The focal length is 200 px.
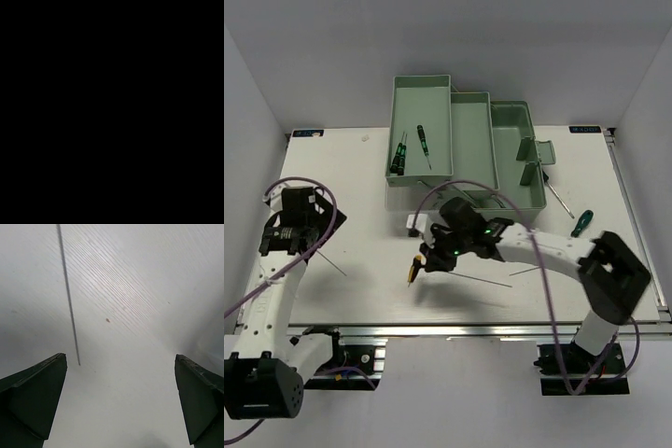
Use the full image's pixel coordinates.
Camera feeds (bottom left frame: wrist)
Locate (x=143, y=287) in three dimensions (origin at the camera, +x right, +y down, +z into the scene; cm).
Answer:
(4.6, -7.2, 29.4)

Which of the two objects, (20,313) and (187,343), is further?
(187,343)

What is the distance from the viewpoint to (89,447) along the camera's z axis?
0.33m

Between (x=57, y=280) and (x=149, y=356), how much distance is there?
0.18 meters

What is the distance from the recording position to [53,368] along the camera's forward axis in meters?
0.13

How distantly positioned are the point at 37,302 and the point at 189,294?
22.8 cm

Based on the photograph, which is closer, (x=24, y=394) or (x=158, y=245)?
(x=24, y=394)

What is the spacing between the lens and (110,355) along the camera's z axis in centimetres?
30.4

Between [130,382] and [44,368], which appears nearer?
[44,368]

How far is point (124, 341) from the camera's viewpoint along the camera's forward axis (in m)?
0.30

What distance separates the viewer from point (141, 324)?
0.30m

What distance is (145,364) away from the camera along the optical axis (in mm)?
323

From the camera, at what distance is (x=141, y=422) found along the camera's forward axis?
346mm

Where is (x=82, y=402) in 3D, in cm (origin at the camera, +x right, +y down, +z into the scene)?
(-4.5, 10.1, 30.9)

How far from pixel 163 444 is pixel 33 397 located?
13.75 inches

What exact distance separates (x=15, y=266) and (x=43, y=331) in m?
0.09

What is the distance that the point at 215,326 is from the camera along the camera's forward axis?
0.34m
